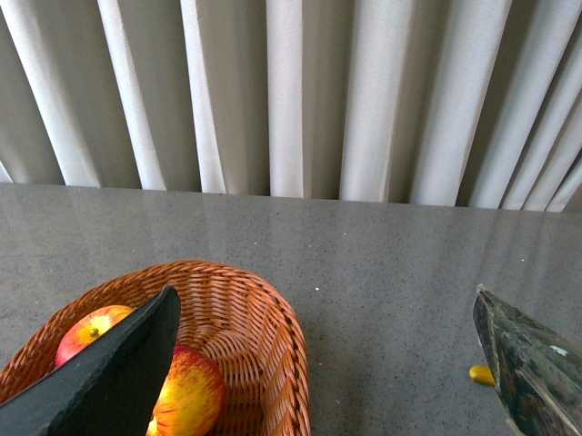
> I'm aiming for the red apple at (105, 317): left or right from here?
left
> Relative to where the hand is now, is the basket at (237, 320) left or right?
left
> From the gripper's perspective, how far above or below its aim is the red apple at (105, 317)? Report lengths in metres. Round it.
down: 0.16
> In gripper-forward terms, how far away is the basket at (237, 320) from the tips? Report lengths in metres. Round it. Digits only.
0.21
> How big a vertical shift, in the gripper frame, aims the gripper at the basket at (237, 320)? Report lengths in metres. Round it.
down: 0.21
